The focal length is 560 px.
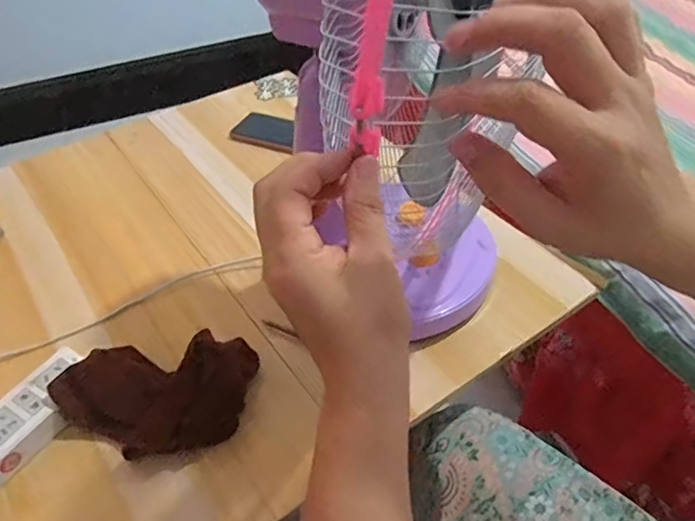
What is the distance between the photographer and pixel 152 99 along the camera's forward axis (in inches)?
89.01

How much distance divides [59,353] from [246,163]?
1.286 ft

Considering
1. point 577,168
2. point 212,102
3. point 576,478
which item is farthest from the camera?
point 212,102

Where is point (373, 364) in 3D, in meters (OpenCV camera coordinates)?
(0.013, 0.051, 0.275)

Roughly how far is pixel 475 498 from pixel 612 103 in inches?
17.28

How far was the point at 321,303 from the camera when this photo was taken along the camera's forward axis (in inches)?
10.64

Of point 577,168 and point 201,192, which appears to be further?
point 201,192

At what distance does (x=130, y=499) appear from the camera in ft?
1.624

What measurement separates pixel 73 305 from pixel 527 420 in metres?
0.769

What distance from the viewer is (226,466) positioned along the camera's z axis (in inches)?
20.08

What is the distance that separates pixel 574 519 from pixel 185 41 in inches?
82.98

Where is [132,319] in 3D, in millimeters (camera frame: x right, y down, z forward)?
(-243, 67, 638)

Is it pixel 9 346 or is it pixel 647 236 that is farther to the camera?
pixel 9 346

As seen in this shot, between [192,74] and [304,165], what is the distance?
215.1 centimetres

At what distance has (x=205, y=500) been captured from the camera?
49.2 cm

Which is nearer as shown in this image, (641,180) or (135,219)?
(641,180)

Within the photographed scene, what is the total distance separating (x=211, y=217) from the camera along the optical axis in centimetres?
75.7

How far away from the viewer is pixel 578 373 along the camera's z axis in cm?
88.5

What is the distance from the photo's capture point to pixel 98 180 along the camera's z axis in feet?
2.716

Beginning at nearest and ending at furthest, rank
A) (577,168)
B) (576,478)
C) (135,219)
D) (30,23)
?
(577,168), (576,478), (135,219), (30,23)

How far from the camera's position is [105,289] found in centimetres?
67.0

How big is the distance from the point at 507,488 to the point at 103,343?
44.4 centimetres

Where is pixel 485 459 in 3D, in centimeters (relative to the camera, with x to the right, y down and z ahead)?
(13.9, 20.0, 56.8)
